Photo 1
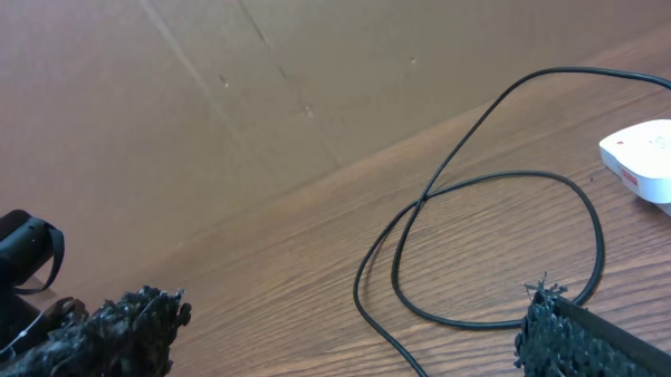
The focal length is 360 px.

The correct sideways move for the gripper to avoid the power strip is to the left.
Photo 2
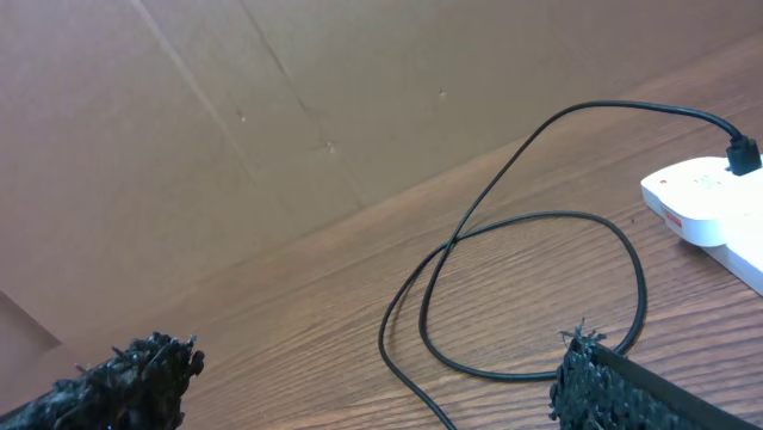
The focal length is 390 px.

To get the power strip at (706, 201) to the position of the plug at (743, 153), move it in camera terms 1.0 centimeters right, 2.9 centimeters up and 1.4 centimeters back.
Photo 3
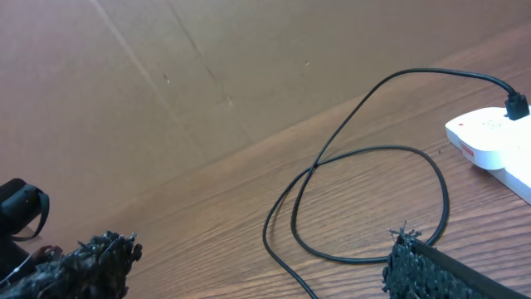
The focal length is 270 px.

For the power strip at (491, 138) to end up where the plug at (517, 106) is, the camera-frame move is 1.1 centimeters right, 2.7 centimeters up and 1.3 centimeters back.
